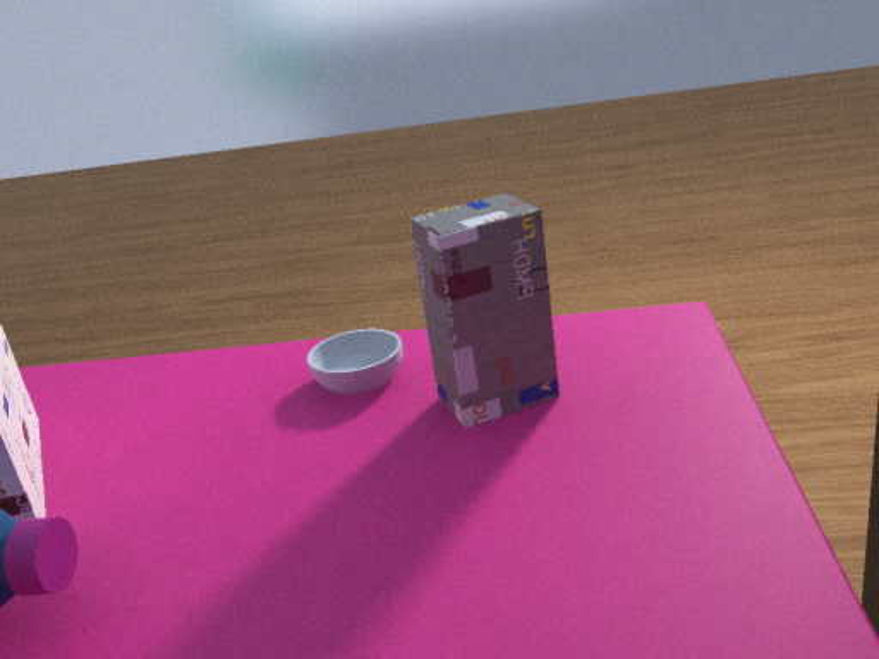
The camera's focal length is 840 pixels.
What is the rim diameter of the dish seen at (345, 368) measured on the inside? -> 53 mm
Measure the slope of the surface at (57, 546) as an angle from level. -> 90°
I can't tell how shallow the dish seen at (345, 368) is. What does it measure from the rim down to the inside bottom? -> 15 mm
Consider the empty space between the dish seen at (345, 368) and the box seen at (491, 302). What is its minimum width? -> 33 mm
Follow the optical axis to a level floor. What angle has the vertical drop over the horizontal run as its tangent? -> 24°
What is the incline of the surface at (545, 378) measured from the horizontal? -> 90°
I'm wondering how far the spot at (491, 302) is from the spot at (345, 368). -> 134 mm
